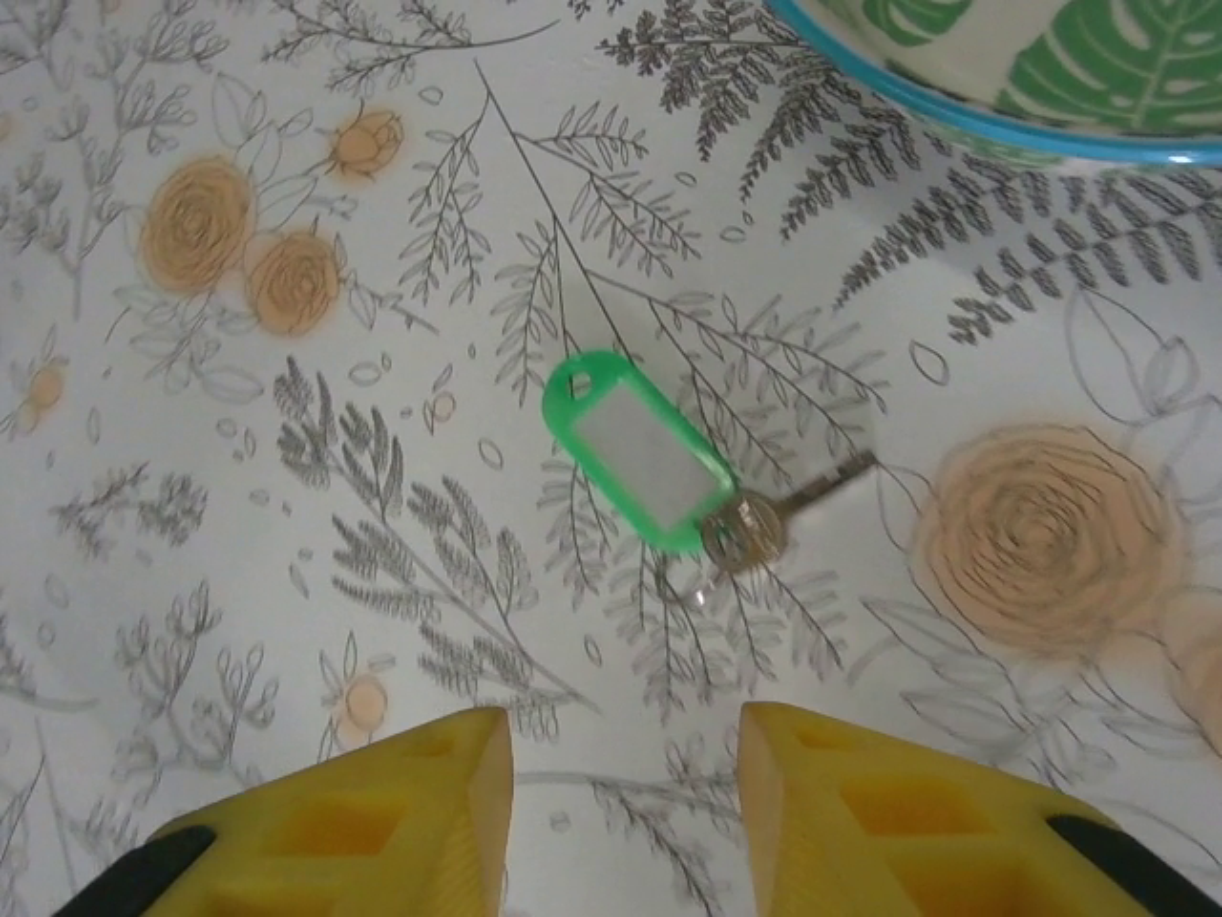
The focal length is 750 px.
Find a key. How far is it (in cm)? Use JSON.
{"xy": [745, 533], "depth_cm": 14.2}
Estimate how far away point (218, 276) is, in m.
0.196
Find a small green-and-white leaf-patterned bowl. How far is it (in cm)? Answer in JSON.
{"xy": [1037, 85], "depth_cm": 12.8}
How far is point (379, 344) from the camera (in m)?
0.176
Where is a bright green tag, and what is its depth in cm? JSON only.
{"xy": [663, 476], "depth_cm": 14.9}
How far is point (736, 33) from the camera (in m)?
0.159
